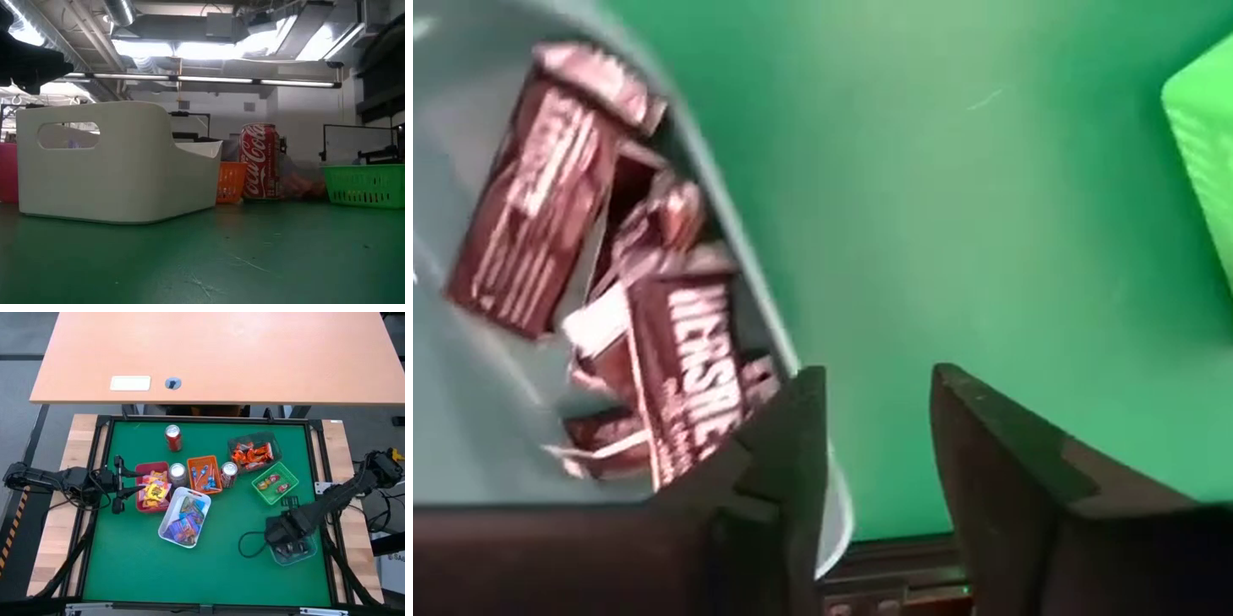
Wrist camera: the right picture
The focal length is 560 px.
From the look of it, point <861, 290> is 177 mm from the camera.
From the look of it, point <731, 168> is 153 mm from the camera.
From the look of it, point <424, 313> is 158 mm from the camera.
From the look of it, point <547, 571> is 35 mm from the camera.
From the look of it, point <563, 154> is 135 mm from the camera.
From the look of it, point <1206, 38> is 154 mm from the camera.
